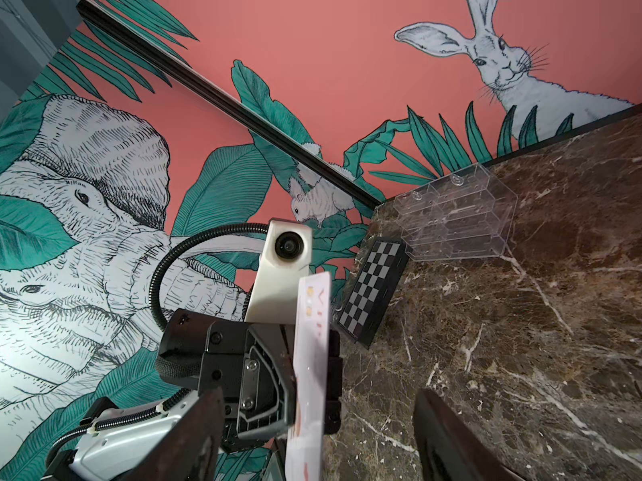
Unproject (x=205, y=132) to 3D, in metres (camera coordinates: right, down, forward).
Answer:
(-0.336, -0.292, 0.786)

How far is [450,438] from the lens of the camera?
0.222 feet

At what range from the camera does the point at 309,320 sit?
0.111 metres

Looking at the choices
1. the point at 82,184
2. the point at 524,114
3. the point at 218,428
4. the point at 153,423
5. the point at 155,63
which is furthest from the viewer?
the point at 155,63

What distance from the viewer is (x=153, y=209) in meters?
0.719

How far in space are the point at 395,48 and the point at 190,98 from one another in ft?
1.943

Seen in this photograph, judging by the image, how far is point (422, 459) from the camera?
0.276 feet

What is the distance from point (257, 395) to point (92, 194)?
75.8 centimetres

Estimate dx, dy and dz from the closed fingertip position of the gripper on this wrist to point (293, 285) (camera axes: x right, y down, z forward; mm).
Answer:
(-18, -21, 113)

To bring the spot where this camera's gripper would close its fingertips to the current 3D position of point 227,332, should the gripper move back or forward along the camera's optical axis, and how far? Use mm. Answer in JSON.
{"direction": "forward", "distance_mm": 92}

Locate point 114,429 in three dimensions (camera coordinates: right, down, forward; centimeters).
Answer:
(-25.0, 21.4, 31.4)

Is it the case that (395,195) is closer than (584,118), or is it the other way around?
(584,118)

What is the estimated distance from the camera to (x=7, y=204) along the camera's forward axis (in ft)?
1.986

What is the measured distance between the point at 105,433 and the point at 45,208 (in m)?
0.585

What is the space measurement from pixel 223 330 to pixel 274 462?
76.0cm

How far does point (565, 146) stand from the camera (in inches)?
16.47

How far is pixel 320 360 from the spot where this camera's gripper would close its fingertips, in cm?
1.5

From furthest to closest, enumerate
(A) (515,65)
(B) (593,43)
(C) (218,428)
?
1. (A) (515,65)
2. (B) (593,43)
3. (C) (218,428)

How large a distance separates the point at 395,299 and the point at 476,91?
39.8 cm

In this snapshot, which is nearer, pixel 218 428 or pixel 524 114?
pixel 218 428

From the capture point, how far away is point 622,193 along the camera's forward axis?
0.328 m

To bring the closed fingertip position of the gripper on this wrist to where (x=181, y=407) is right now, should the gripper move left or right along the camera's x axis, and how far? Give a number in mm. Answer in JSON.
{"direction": "left", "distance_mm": 163}

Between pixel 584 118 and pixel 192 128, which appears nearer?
pixel 584 118

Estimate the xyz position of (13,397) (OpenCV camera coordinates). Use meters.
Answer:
(-0.706, 0.337, 0.592)

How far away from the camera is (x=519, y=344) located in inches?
13.60

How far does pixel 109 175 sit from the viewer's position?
2.247ft

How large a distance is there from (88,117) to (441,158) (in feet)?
2.860
